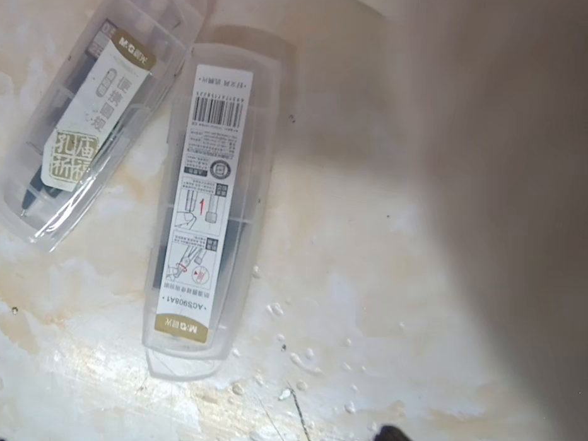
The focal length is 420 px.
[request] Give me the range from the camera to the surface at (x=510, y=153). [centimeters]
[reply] Approximately 20.3 centimeters
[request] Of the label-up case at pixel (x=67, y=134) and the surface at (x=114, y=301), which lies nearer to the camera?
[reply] The label-up case at pixel (x=67, y=134)
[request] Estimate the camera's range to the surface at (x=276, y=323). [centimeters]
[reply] Approximately 20.4 centimeters
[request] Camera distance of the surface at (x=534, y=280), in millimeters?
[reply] Approximately 209 millimeters
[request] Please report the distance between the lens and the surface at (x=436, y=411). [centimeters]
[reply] Approximately 21.2 centimeters
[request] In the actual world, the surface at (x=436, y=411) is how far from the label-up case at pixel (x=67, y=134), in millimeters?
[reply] Approximately 202 millimeters
